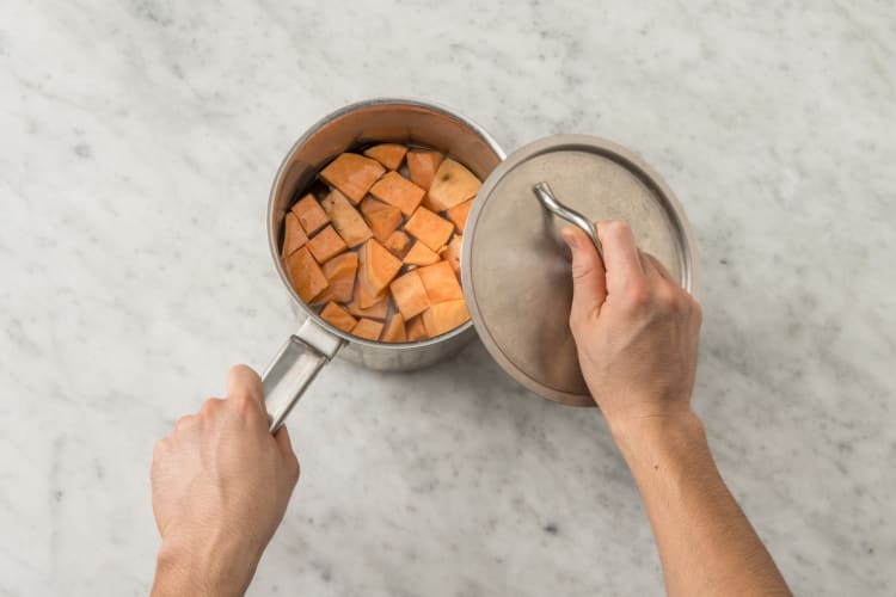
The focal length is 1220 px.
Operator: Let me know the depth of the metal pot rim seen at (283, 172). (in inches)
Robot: 31.5 in
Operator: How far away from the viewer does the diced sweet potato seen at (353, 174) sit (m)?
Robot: 0.884 m
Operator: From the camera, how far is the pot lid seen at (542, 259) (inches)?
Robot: 29.8 in
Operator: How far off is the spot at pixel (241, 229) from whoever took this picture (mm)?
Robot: 924 mm
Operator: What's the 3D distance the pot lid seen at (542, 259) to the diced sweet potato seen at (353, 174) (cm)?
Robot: 19.1 cm
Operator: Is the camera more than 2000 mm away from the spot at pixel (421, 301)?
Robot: No
